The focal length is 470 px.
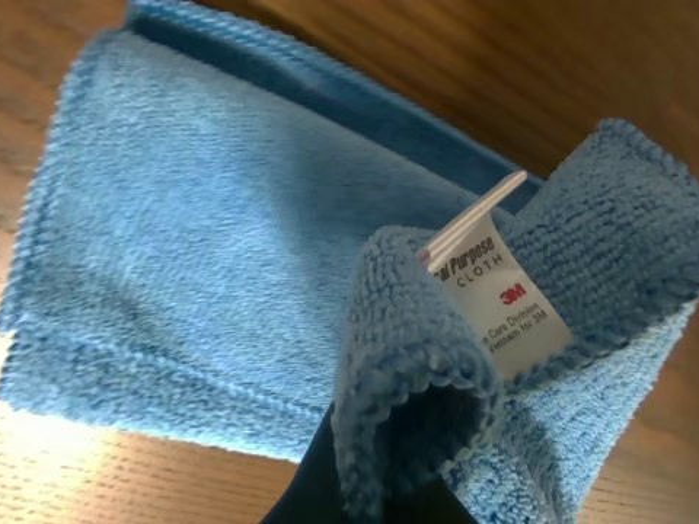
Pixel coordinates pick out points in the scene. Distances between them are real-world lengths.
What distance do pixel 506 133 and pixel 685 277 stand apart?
74 millimetres

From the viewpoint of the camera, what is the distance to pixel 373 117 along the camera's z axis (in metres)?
0.128

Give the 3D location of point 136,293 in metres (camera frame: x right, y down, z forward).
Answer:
(-0.054, 0.008, 0.121)

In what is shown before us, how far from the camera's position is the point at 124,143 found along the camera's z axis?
0.107 metres

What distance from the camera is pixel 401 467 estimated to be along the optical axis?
0.065 meters

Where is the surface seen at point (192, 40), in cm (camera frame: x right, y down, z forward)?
(-3.7, -5.3, 11.2)

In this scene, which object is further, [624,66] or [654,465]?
[654,465]

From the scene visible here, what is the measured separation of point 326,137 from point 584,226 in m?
0.064

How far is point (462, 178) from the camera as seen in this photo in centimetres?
14.0

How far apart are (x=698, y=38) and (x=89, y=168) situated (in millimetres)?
181

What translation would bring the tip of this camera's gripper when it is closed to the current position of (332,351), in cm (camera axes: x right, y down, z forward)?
(-0.7, -0.8, 4.8)

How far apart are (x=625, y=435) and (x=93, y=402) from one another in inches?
7.99

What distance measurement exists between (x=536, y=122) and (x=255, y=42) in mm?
86

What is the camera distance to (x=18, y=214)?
0.395ft

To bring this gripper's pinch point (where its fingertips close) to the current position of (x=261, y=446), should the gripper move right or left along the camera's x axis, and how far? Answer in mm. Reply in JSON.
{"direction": "left", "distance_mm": 29}

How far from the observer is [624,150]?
106 mm

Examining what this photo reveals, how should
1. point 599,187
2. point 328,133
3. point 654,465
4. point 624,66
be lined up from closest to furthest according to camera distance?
point 599,187 → point 328,133 → point 624,66 → point 654,465

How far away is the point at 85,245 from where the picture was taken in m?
0.114

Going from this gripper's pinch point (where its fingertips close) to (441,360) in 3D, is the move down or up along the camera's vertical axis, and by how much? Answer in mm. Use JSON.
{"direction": "up", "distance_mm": 21}

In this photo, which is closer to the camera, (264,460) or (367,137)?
(367,137)

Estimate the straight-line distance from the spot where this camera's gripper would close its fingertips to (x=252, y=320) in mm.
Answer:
52

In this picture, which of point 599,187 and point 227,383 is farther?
point 227,383

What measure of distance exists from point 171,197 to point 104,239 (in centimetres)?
1.9

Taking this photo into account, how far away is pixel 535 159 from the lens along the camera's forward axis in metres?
0.147

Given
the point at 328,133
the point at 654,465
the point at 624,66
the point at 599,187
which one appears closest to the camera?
the point at 599,187

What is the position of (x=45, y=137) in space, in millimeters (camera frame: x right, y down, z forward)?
(-74, -31, 116)

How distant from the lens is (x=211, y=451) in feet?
0.510
